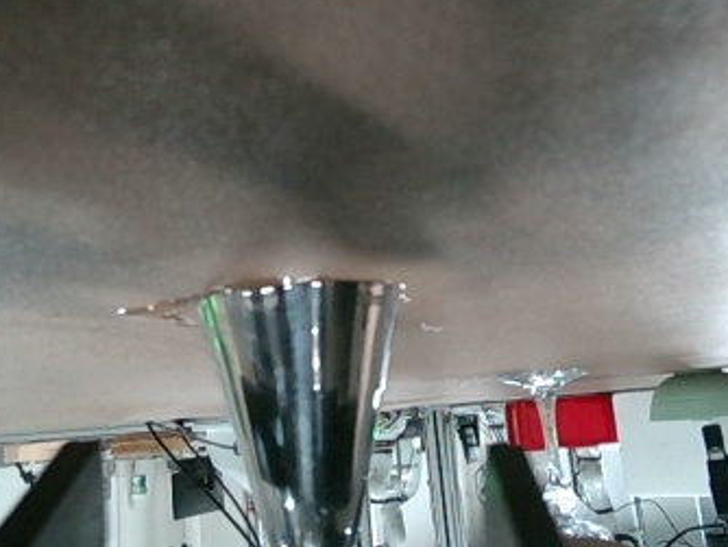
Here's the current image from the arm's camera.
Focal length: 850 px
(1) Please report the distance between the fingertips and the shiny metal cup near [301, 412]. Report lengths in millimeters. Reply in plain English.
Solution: The separation between the fingertips and the shiny metal cup near [301, 412] measures 27 millimeters.
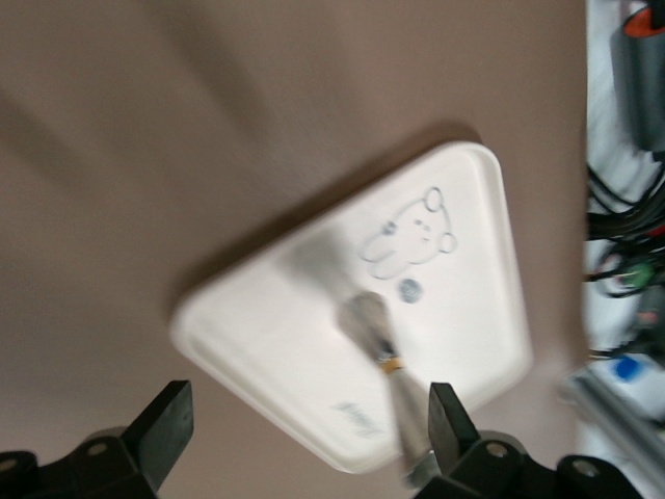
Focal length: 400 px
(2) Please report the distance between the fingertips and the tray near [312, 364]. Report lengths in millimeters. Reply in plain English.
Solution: The separation between the fingertips and the tray near [312, 364] measures 144 millimeters.
